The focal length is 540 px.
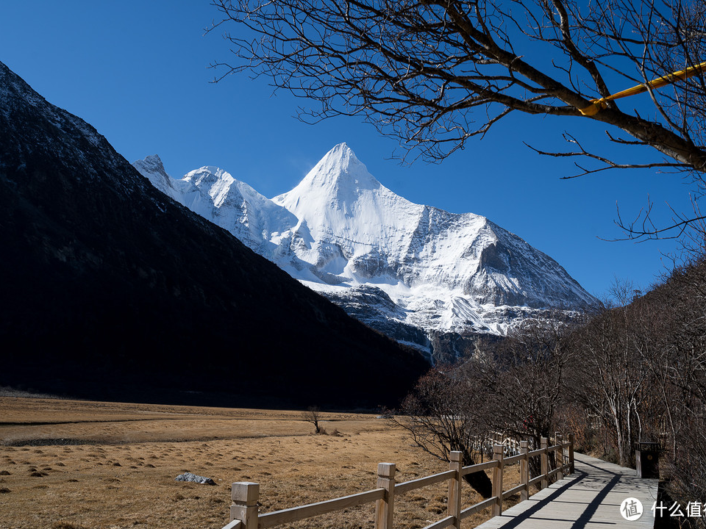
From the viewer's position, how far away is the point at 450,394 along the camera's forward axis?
25.4m

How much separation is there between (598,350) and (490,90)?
2426cm

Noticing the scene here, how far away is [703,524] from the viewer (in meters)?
9.22

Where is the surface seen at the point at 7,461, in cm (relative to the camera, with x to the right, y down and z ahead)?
(-1403, 799, 2199)

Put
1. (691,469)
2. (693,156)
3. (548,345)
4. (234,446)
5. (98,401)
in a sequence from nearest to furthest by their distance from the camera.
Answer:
(693,156)
(691,469)
(548,345)
(234,446)
(98,401)

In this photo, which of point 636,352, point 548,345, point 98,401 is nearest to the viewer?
point 636,352

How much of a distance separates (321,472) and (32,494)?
12.4 m

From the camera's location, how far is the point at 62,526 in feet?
42.0

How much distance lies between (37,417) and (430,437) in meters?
30.0

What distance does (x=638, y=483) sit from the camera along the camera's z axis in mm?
13482

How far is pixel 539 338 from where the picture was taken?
28.2m

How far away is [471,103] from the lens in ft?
15.0

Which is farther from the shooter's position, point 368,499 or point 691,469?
point 691,469

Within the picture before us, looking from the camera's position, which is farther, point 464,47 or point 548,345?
point 548,345

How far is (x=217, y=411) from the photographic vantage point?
6435 centimetres

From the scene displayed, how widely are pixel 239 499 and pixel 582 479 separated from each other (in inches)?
512

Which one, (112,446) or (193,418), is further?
(193,418)

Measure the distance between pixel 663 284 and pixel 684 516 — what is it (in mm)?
18648

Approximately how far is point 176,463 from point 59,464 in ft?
16.4

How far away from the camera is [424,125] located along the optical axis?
16.1 ft

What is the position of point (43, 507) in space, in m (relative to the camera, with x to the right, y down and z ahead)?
(-8.28, 6.49, 14.47)

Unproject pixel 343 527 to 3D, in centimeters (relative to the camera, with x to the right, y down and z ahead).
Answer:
(-26, 700, 1445)

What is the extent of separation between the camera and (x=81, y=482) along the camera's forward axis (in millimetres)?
18663
